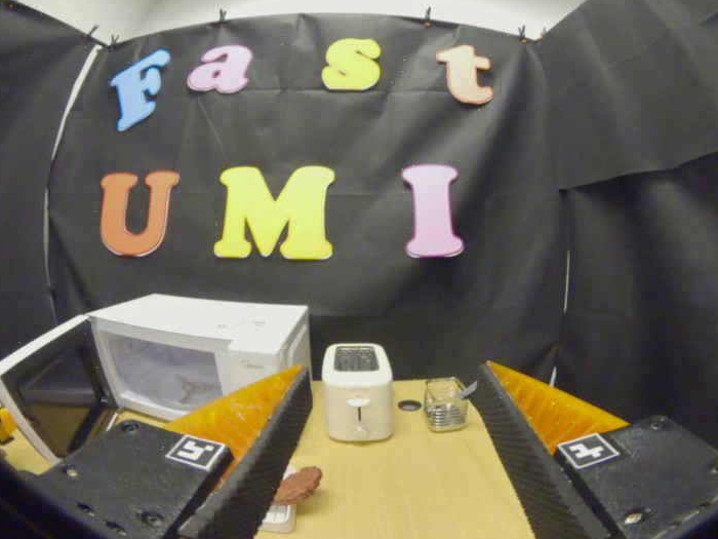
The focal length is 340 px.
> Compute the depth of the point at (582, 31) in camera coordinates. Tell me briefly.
In camera coordinates, the point at (582, 31) has a depth of 23.3 inches.
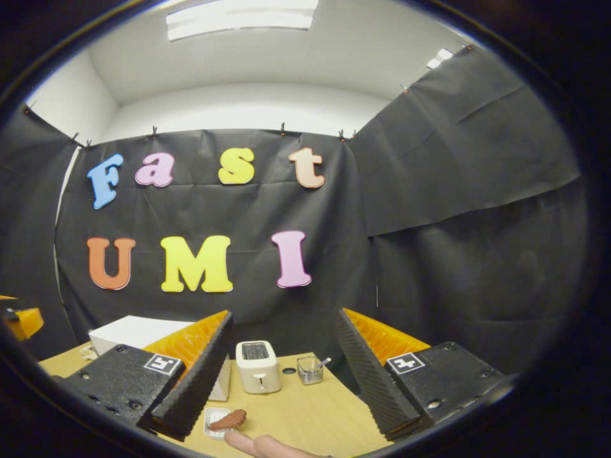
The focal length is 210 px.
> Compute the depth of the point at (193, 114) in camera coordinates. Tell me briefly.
In camera coordinates, the point at (193, 114) has a depth of 42.8 inches.
